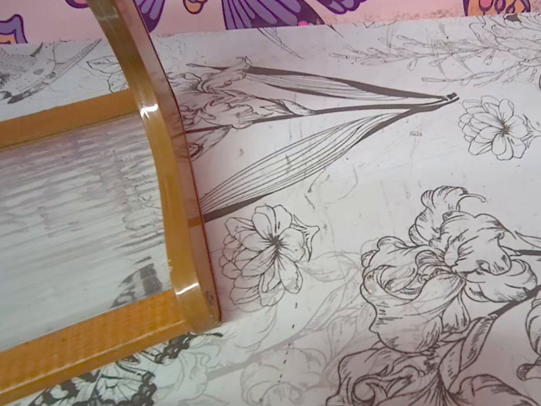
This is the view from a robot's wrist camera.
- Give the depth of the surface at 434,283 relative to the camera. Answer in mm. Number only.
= 195
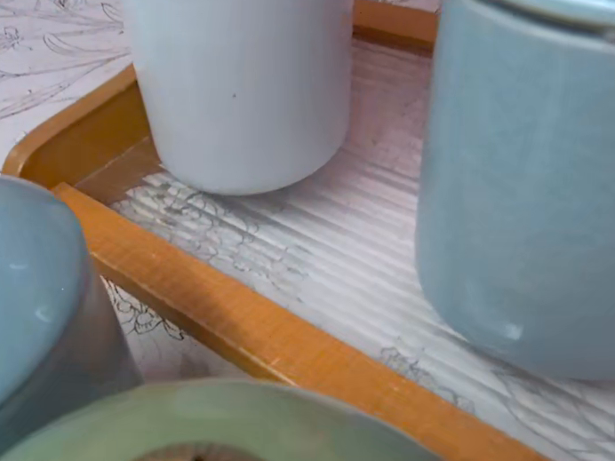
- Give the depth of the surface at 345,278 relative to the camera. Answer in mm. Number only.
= 212
